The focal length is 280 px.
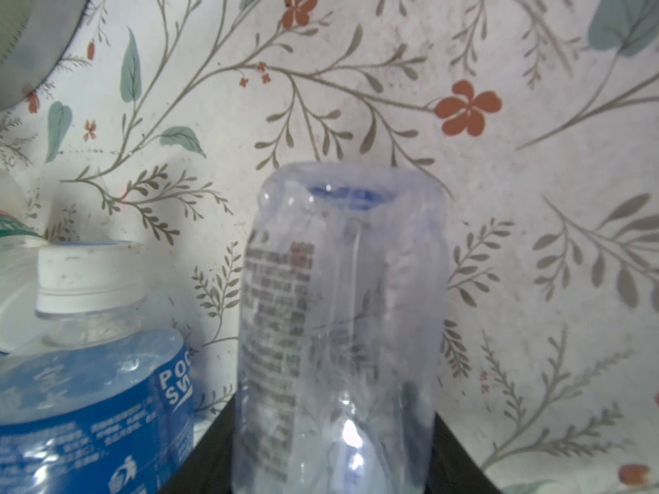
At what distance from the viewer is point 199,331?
133mm

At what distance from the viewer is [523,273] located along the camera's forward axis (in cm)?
9.2

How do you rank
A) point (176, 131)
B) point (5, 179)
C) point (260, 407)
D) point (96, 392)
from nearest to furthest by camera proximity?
point (260, 407) < point (96, 392) < point (176, 131) < point (5, 179)

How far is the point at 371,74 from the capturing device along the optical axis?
101mm

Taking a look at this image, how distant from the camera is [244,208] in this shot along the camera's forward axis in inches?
4.75

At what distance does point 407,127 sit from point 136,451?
140 mm

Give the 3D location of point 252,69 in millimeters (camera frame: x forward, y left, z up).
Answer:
(115, 33, 70)

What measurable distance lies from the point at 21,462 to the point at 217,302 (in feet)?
0.226

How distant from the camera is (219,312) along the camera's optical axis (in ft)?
0.421

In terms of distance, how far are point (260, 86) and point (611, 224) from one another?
0.132 metres

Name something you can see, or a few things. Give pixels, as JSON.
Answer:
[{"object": "small bottle", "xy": [342, 308]}]

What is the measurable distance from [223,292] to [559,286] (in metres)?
0.129

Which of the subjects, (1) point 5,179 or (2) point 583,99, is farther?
(1) point 5,179

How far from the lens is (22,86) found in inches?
5.97

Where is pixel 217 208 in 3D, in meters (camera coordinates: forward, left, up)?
(0.125, 0.051, 0.016)

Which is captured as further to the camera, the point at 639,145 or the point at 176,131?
the point at 176,131

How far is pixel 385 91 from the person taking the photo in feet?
0.329

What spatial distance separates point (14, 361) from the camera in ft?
0.315
